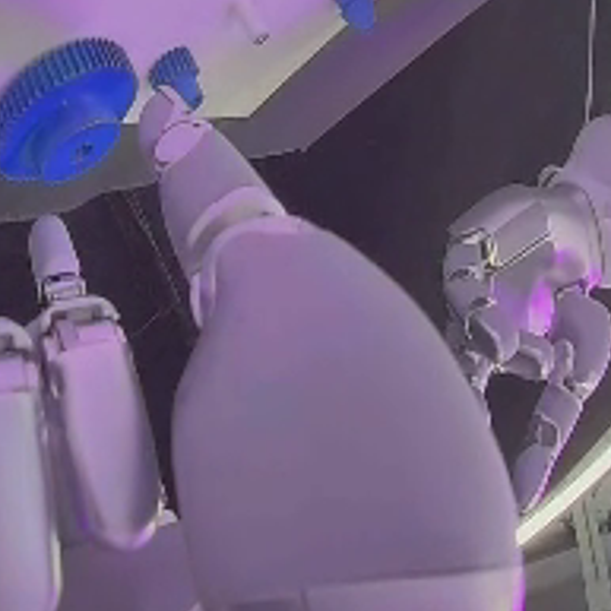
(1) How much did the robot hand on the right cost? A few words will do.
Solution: Can't tell from the photo.
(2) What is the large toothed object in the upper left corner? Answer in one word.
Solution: Gear
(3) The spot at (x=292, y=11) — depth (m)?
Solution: Its depth is about 0.217 m.
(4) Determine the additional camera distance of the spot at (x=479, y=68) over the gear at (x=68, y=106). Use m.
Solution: 0.522 m farther.
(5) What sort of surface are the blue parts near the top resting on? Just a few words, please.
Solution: A plain, pale, flat surface.
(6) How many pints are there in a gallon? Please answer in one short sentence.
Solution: There are eight pints in a gallon.
